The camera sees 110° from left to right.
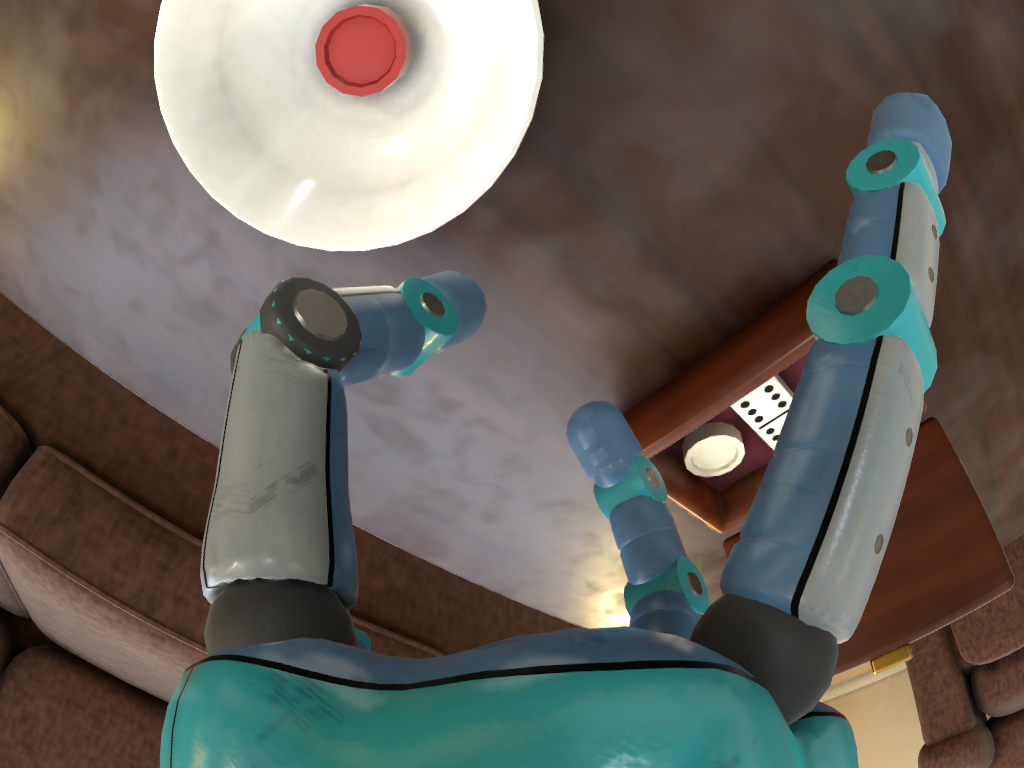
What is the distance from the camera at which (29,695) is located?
21.59 inches

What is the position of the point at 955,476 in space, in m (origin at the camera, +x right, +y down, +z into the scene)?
(0.193, 0.040, 0.172)

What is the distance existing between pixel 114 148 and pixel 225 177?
89 millimetres

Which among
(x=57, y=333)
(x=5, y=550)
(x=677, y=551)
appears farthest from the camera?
(x=5, y=550)

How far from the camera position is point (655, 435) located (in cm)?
21.7

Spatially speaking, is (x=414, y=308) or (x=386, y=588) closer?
(x=414, y=308)

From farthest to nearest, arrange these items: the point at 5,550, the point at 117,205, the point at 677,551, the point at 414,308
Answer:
the point at 5,550, the point at 117,205, the point at 677,551, the point at 414,308

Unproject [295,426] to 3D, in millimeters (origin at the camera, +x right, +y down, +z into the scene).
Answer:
(-24, 5, 56)

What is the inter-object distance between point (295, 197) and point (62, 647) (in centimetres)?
117.9

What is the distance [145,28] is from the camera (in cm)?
13.5

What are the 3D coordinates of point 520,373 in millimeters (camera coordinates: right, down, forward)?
(4, -5, 234)

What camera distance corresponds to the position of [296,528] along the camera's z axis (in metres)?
0.048

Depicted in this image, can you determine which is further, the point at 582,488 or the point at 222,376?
the point at 582,488

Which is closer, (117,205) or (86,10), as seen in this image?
(86,10)

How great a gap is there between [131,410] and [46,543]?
232 mm

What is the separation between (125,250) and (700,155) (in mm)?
252

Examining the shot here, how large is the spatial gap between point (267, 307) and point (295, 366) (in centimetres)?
1.1

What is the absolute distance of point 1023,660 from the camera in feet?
2.607

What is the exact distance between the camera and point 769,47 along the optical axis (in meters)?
0.135

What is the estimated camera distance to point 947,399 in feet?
0.732

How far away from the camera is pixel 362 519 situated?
32.4 cm

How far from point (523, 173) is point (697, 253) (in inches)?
2.82

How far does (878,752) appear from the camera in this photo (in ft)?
4.998
